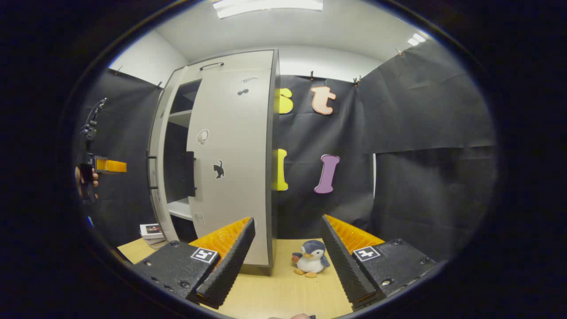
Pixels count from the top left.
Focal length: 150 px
- What's the distance to the spot at pixel (281, 240) from the camera position?
- 79.3cm
- From this vantage point, how far off is the spot at pixel (273, 73)?
- 37.8cm
- Which of the two, the spot at pixel (260, 111) or the spot at pixel (340, 191), is further from the camera?
- the spot at pixel (340, 191)
- i need the depth for the spot at pixel (220, 116)
- 36.4cm
- i need the depth for the spot at pixel (334, 245)
- 9.2cm
